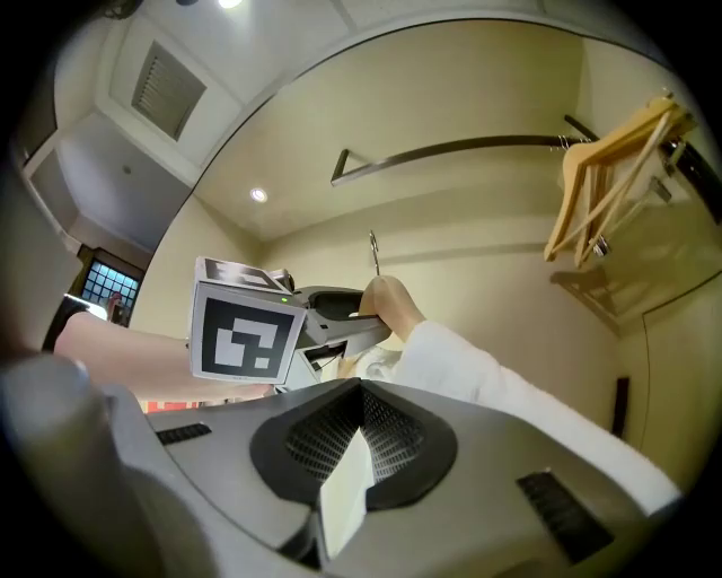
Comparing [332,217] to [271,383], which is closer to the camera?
[271,383]

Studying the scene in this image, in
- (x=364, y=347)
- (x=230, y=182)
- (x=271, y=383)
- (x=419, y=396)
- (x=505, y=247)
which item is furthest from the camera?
(x=230, y=182)

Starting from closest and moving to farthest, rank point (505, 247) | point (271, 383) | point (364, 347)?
1. point (271, 383)
2. point (364, 347)
3. point (505, 247)

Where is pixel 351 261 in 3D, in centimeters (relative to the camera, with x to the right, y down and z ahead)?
(-4.2, -12.3, 66.6)

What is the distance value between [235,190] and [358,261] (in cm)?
71.9

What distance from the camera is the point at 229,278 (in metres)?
0.093

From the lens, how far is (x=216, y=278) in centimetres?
8.3

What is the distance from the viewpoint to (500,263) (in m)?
0.422

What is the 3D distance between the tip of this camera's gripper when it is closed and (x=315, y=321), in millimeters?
64

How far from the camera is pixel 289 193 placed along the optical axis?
0.690m

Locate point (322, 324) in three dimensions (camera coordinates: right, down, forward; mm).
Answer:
(-36, 29, 152)

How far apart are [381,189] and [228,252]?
933 mm

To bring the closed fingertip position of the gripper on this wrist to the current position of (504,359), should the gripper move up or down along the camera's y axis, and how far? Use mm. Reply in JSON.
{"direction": "down", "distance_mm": 115}

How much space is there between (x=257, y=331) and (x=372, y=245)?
0.589m

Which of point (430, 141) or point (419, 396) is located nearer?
point (419, 396)

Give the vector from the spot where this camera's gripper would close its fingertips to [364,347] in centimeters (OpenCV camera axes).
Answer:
(1.0, 0.5, 7.0)

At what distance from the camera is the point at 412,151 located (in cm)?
33.7

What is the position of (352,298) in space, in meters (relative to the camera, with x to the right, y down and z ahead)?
(-0.013, 0.008, 0.229)

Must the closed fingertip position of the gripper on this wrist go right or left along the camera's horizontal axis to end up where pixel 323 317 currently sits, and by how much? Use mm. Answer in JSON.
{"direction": "left", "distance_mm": 31}

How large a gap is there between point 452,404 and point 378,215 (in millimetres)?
736

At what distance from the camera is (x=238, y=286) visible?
0.295 feet

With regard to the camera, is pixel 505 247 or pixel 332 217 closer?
pixel 505 247

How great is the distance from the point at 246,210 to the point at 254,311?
3.328 ft

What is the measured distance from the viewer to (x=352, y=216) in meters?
0.762

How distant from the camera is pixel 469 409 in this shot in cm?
6.3

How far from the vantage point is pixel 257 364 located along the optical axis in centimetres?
9.8

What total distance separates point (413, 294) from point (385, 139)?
0.519 metres
